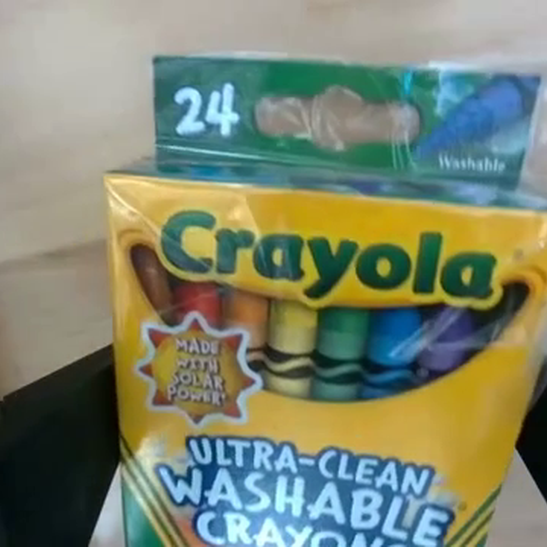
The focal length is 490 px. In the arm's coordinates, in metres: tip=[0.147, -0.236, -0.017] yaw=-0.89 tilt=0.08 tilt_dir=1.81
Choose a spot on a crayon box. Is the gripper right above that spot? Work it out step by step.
Crayon box: pixel (342, 357)
Going straight down, the gripper lands at: (308, 364)
Offset right in the picture ~ 0.004 m
Offset up in the picture ~ 0.019 m
Picture right, in the arm's axes = (cos(yaw), sin(yaw)) = (cos(-0.89), sin(-0.89)) = (0.629, -0.777)
Picture up, in the arm's axes = (-sin(yaw), cos(yaw)) = (0.777, 0.629)
Move = offset right * picture right + offset up * picture up = 0.004 * (0.629, -0.777) + 0.019 * (0.777, 0.629) = (0.017, 0.009) m
Goal = tip + move = (0.147, -0.236) + (0.017, 0.009) = (0.164, -0.227) m
Distance to move = sqrt(0.017**2 + 0.009**2) = 0.019 m
Lined up (within 0.02 m)? 0.019 < 0.02, so yes
